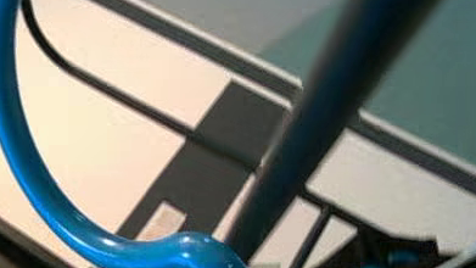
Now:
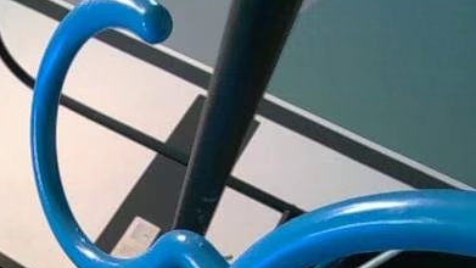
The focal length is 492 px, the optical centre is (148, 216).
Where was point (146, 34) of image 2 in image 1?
moved
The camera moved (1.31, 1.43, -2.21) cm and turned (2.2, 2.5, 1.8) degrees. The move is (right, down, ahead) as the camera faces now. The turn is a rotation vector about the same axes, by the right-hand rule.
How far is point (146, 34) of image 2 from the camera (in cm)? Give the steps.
Match in image 1: it moved, so can't triangulate
Depth ≈ 8.5 cm
